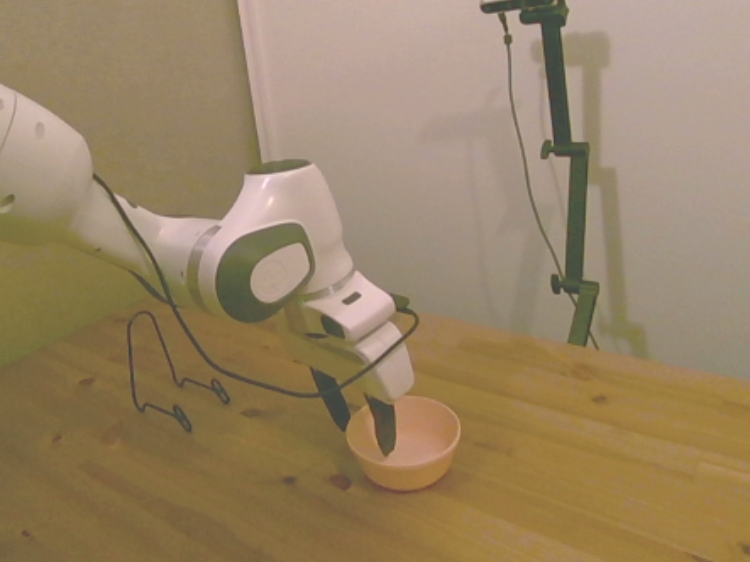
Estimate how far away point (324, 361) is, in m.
0.742
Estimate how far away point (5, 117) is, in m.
0.452
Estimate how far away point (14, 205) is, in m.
0.459
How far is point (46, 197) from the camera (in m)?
0.470
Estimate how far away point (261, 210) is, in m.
0.627
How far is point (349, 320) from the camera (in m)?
0.646
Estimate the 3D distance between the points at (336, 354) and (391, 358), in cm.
7.9
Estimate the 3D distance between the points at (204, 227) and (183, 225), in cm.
3.6
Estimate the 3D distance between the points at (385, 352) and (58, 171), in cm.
35.6
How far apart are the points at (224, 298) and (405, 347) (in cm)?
19.7
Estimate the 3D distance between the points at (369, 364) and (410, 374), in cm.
4.8
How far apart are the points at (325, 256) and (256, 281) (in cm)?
9.9
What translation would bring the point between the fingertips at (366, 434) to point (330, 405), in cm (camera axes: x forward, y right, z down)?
1.9, -4.1, -2.8
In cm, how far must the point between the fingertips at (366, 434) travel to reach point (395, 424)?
6.3
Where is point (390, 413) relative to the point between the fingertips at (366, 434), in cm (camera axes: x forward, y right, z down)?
-5.9, 2.1, -4.3
